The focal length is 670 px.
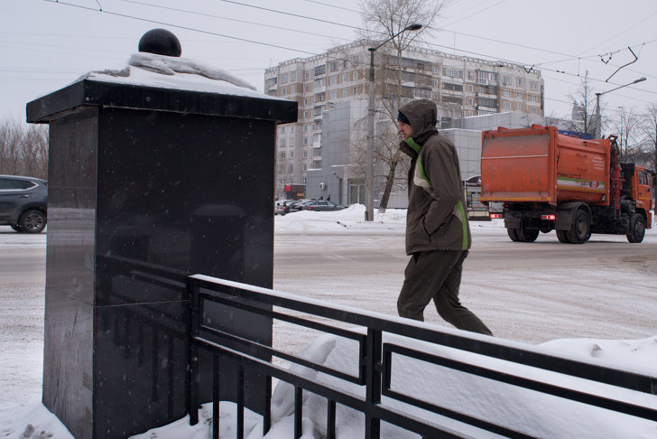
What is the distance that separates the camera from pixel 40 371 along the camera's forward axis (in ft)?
16.0

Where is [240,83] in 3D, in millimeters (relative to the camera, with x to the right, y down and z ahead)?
(-507, -796, 3929)

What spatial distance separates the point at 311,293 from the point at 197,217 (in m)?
5.39

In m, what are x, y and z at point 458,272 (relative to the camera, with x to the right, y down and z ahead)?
(0.88, 0.35, 4.42)

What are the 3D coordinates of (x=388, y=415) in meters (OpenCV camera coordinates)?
(0.22, 0.69, 2.39)

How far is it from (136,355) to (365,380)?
1372 millimetres

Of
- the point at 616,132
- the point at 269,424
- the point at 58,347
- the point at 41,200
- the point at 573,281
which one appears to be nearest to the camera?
the point at 269,424

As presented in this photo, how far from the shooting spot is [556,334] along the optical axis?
21.5 ft

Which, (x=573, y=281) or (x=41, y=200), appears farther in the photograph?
(x=41, y=200)

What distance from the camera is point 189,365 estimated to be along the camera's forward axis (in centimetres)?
350

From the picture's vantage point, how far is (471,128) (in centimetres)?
7392

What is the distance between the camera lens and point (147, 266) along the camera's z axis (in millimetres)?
3373

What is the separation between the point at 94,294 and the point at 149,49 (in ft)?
4.84

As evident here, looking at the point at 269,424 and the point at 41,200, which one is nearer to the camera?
the point at 269,424

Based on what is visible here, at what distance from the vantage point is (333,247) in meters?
16.5

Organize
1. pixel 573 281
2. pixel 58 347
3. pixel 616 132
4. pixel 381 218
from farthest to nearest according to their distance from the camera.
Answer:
pixel 616 132 → pixel 381 218 → pixel 573 281 → pixel 58 347

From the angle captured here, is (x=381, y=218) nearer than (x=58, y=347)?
No

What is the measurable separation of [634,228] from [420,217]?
2019 centimetres

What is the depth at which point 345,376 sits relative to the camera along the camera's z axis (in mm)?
2600

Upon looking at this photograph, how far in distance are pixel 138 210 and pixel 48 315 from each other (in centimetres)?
105

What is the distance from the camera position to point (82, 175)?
11.3 ft

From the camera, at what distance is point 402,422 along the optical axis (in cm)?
234

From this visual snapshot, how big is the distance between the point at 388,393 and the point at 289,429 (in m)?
0.76
